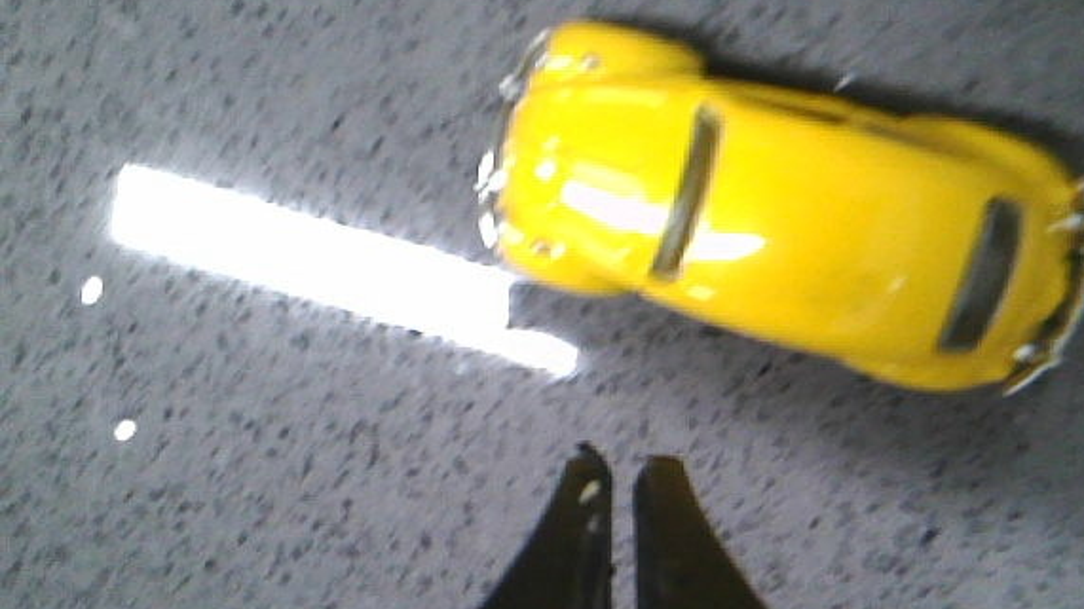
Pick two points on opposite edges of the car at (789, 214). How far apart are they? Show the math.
Real size ≈ 4.6 cm
Endpoints: (757, 336), (823, 93)
Size in the image = sqrt((823 - 757)^2 + (336 - 93)^2) = 252 px
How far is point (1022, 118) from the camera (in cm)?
18.2
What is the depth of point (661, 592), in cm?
8.3
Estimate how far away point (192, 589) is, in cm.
21.9
